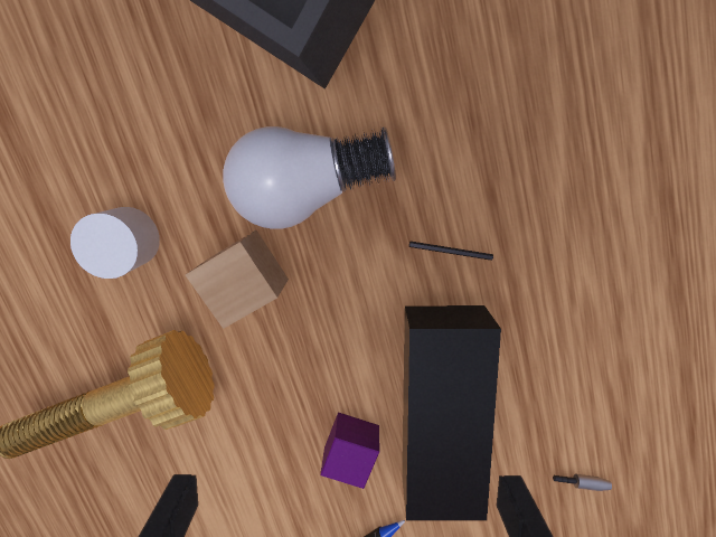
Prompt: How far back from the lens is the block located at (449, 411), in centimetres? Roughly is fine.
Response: 23 cm.

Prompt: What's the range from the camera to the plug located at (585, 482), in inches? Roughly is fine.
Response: About 11 in from the camera.

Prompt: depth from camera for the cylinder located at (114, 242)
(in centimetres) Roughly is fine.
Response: Around 23 cm.

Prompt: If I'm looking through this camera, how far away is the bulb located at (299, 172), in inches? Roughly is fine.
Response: 8 in, roughly.

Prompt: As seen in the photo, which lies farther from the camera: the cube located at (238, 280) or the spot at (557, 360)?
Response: The spot at (557, 360) is farther.

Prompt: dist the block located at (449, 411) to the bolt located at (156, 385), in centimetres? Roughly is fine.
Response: approx 14 cm

